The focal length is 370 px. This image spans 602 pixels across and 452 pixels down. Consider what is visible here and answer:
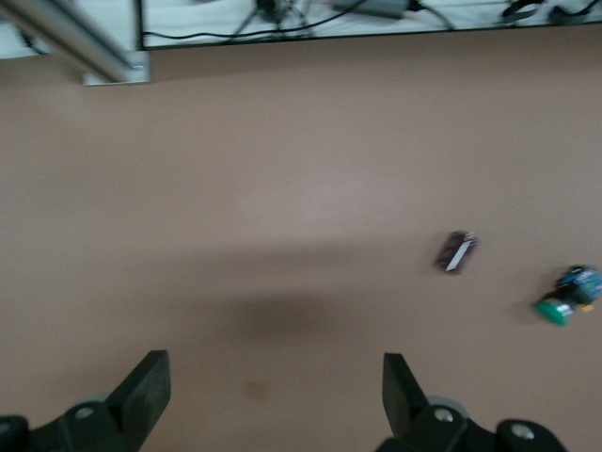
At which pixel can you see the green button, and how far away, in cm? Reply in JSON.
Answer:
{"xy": [566, 297], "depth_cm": 45.0}

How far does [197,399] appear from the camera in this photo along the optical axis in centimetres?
48.2

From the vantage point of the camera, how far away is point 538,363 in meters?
0.47

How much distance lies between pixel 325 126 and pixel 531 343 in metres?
0.39

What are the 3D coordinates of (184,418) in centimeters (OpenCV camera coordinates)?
(-15.8, 25.5, 48.3)

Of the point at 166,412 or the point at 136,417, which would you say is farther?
the point at 166,412

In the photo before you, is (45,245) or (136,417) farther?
(45,245)

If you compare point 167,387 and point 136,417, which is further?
point 167,387

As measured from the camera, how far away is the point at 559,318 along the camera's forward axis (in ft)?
1.46

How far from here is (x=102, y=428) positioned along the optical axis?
0.10 m

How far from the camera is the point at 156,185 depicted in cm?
47.9

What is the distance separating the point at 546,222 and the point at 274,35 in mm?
430

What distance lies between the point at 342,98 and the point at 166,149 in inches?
9.45

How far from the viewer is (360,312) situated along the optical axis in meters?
0.48

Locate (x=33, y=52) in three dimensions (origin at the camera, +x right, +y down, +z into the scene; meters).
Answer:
(-0.357, -0.232, 0.477)

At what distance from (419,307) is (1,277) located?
1.832ft

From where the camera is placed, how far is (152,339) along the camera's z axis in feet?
1.58

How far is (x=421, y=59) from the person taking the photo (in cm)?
47.0
